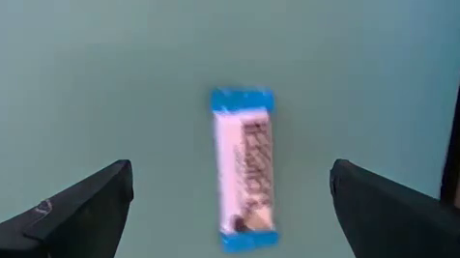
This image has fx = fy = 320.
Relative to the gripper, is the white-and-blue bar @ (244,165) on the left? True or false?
False
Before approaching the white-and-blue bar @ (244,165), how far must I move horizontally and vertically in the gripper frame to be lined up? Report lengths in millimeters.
To line the gripper up with the white-and-blue bar @ (244,165) in its own frame, it should move 11 mm to the right and 30 mm down.
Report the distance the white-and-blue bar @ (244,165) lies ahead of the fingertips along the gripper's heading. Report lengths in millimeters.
The forward distance from the fingertips along the gripper's pointing direction to the white-and-blue bar @ (244,165) is 66 mm.
